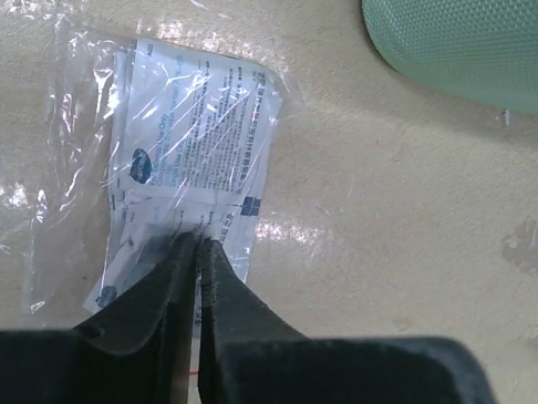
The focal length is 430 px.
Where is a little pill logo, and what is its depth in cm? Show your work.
Pixel: (142, 166)
Edge pixels: (140, 148), (140, 183)
Apparent size = 183 − 148 = 35 px
Actual size ≈ 1.1 cm
Depth = focal length × actual size / apparent size = 430 × 1.1 / 35 = 13.5 cm
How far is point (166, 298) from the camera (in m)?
0.091
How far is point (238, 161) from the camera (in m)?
0.151
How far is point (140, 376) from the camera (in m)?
0.045
